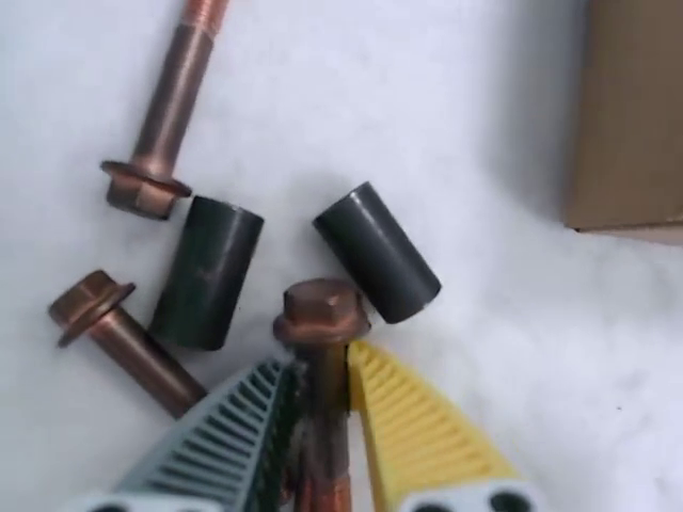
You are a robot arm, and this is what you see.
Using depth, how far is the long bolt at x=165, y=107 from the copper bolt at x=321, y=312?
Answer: 6.0 cm.
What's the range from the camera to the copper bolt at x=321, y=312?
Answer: 10.6 cm.
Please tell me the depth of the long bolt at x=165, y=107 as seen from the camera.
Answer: 11.3 cm.
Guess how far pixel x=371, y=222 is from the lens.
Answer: 11.8 cm.
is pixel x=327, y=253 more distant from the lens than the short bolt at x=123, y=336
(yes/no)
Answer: Yes.
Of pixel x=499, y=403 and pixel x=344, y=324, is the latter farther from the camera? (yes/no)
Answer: No.
